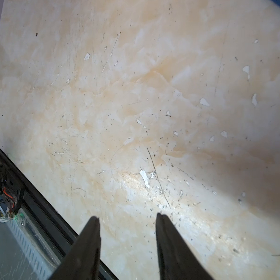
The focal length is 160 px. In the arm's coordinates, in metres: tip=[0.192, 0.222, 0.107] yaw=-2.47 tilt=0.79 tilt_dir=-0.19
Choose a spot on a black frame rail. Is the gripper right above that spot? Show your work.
Black frame rail: at (45, 208)
Spot straight below the gripper: (176, 192)
Gap right in the picture: about -0.254 m
Gap up in the picture: about -0.060 m
Picture right, in the arm's axes = (cos(yaw), sin(yaw)) = (cos(-2.47), sin(-2.47)) = (-0.783, -0.622)
Picture up, in the arm's axes = (-sin(yaw), cos(yaw)) = (0.622, -0.783)
Move = gap right * picture right + gap up * picture up = -0.254 * (-0.783, -0.622) + (-0.060) * (0.622, -0.783) = (0.162, 0.205) m
Goal = tip + move = (0.192, 0.222) + (0.162, 0.205) = (0.354, 0.427) m
Length of the move = sqrt(0.162^2 + 0.205^2) = 0.261 m
Lined up (within 0.02 m)? 0.261 >= 0.02, so no
